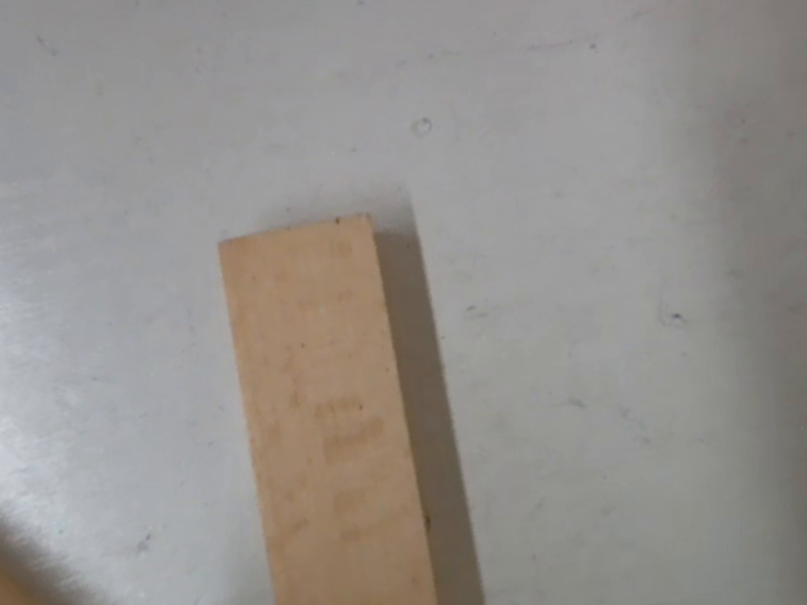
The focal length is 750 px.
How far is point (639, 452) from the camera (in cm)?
12.7
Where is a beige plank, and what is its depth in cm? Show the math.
Pixel: (343, 517)
Endpoints: (260, 499), (415, 473)
Span in pixels = sqrt((415 - 260)^2 + (499 - 473)^2) = 157 px
Actual span ≈ 2.4 cm
Distance from the camera = focal length * actual span / span in pixels = 750 * 2.4 / 157 = 11.5 cm
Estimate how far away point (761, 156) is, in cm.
13.1
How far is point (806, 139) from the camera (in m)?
0.131
